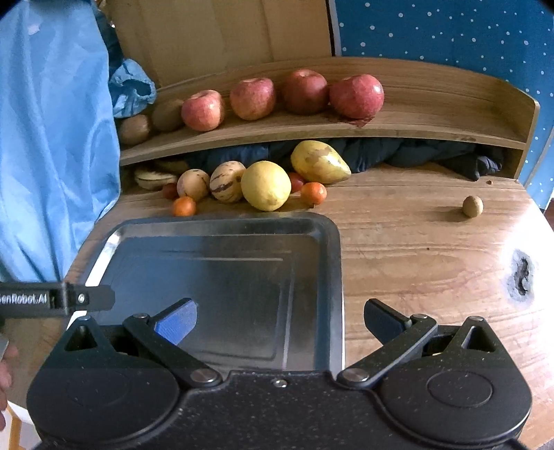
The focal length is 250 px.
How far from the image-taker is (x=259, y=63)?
12.83 inches

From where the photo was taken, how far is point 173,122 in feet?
1.134

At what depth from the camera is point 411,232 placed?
0.816 feet

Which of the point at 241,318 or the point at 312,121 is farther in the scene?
the point at 312,121

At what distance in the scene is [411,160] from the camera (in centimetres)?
30.7

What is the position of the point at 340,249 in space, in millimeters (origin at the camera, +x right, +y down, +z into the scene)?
(59, 10, 242)

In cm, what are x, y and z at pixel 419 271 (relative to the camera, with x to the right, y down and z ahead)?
(13.3, 3.1, 21.9)

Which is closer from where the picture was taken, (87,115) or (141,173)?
(87,115)

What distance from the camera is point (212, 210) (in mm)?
325

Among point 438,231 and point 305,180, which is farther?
point 305,180

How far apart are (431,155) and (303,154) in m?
0.181

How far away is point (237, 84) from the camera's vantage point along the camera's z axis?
300 millimetres

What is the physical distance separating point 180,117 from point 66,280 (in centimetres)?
30.1

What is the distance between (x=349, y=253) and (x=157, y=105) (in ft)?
1.184

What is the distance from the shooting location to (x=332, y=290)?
21.7cm

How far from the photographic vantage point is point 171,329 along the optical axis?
0.097 metres

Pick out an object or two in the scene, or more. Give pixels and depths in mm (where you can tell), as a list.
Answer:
- shelf [433,128]: 260 mm
- worktop [433,249]: 230 mm
- lemon [266,186]: 269 mm
- yellow pear-like fruit [320,163]: 282 mm
- metal tray [222,277]: 256 mm
- blue cloth [52,138]

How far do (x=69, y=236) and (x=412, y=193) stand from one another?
47.2cm
